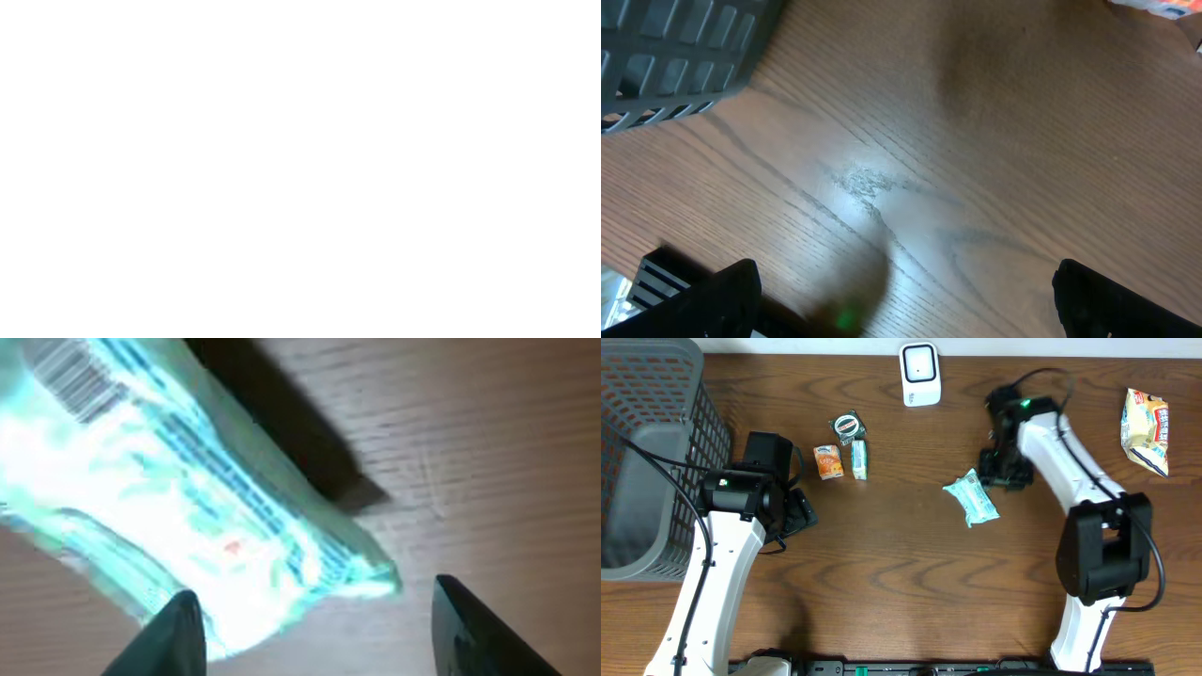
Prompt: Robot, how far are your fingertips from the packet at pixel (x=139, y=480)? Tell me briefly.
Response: The packet at pixel (x=139, y=480) is located 2 inches from the end effector's fingertips.

